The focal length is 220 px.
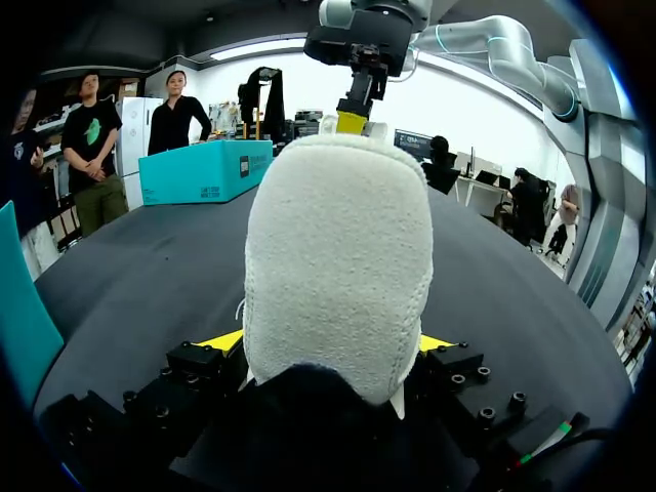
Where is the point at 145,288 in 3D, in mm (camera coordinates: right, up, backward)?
(-186, -39, -162)

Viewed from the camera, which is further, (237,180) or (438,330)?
(237,180)

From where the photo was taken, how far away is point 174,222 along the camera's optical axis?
325 millimetres

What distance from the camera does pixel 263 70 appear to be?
1.652 meters

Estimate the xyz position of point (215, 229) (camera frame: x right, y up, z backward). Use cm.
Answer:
(-17.1, 3.4, -30.4)

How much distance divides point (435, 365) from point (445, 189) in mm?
2270

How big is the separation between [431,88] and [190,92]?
392.5cm

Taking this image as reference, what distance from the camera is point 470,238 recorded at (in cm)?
33.1

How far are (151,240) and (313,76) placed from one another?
3.227 meters

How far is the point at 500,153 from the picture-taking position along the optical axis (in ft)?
8.280

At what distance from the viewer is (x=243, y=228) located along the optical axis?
0.312m

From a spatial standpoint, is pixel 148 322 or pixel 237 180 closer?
pixel 148 322

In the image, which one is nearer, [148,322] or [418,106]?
[148,322]

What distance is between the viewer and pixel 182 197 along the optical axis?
42.9 centimetres

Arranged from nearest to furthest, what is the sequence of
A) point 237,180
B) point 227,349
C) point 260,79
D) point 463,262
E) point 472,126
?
point 227,349, point 463,262, point 237,180, point 260,79, point 472,126

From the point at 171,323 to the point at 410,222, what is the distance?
178 mm

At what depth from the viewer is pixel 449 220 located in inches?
16.26

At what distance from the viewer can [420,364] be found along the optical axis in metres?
0.076

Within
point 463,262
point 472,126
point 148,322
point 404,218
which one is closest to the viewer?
point 404,218

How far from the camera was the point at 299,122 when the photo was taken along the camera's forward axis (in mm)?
2374

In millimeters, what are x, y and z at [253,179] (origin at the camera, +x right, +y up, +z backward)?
(-207, 203, -570)

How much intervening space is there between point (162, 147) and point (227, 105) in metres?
2.081

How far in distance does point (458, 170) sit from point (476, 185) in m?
1.150
